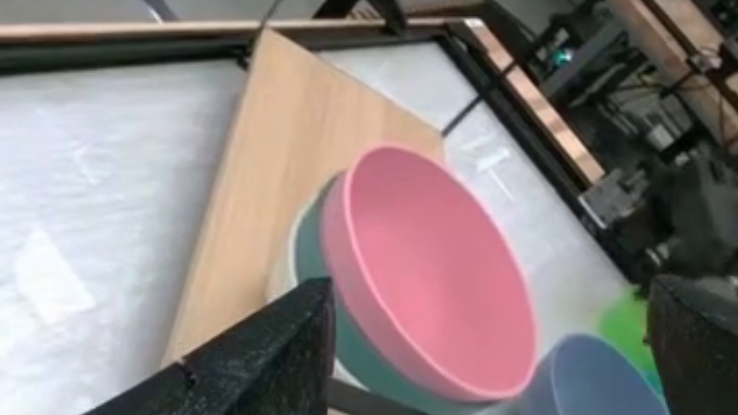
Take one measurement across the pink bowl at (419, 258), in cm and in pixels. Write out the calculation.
True span ≈ 13.9 cm
Edge pixels: (349, 171), (515, 393)
Apparent span = √((515 - 349)² + (393 - 171)²) = 277 px
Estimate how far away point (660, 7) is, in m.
2.27
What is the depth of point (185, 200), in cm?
46.1
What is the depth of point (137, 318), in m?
0.39
